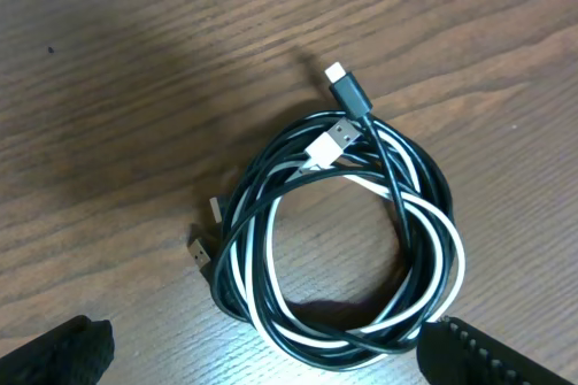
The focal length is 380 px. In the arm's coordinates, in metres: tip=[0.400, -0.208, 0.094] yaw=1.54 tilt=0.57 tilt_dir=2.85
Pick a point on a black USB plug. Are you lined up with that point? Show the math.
Black USB plug: pixel (351, 97)
Where the gripper would land: (239, 296)
Gap right in the picture ≈ 0.048 m
Gap up in the picture ≈ 0.092 m
Picture right, in the arm's axes = (cos(yaw), sin(yaw)) = (cos(1.54), sin(1.54)) = (0.031, 1.000)
Picture up, in the arm's axes = (-sin(yaw), cos(yaw)) = (-1.000, 0.031)
Move = gap right · picture right + gap up · picture up = 0.048 · (0.031, 1.000) + 0.092 · (-1.000, 0.031) = (-0.091, 0.051) m
New position = tip + move = (0.400, -0.208) + (-0.091, 0.051) = (0.309, -0.157) m
Distance to move = √((-0.091)² + 0.051²) = 0.104 m
Lined up (within 0.02 m)? 0.104 ≥ 0.02, so no
